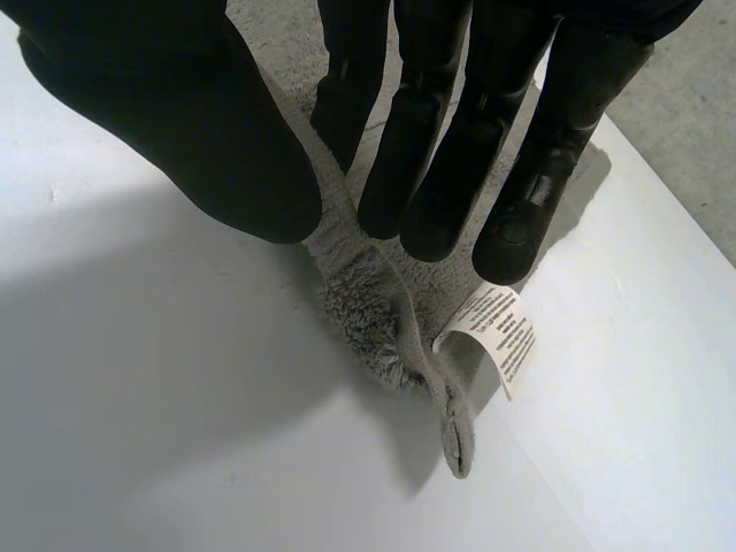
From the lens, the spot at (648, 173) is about 54 cm away.
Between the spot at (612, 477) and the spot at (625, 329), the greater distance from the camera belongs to the spot at (625, 329).
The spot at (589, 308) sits 26 cm from the camera.
